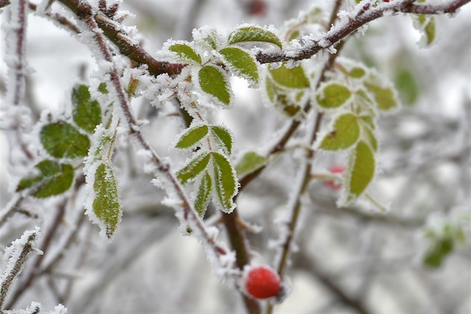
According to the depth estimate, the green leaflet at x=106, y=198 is 27.3 cm from the camera.
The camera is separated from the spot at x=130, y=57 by 27.7 cm.
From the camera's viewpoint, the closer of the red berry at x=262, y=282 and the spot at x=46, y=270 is the red berry at x=262, y=282.
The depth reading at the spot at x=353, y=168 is 35.3 cm.
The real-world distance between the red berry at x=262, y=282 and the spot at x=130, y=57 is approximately 9.5 cm.
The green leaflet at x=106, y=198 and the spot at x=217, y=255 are 3.8 cm apart.
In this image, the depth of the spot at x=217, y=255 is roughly 27.0 cm.
